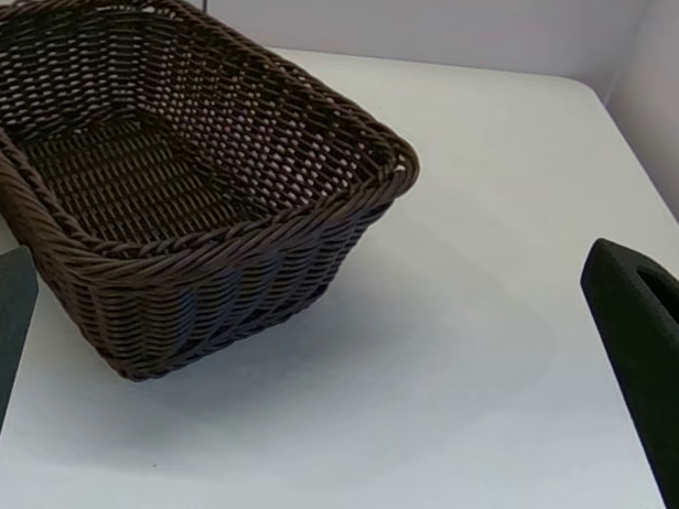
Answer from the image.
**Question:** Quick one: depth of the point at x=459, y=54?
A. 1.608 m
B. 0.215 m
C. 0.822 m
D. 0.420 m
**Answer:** C. 0.822 m

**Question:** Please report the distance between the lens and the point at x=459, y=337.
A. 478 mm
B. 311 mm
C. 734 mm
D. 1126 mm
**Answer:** A. 478 mm

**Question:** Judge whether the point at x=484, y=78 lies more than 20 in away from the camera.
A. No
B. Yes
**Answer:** B. Yes

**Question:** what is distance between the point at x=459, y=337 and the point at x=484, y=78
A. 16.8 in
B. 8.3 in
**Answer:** A. 16.8 in

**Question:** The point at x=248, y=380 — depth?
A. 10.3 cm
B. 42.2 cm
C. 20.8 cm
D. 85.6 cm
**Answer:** B. 42.2 cm

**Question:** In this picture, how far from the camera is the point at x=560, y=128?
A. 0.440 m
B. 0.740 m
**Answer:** B. 0.740 m

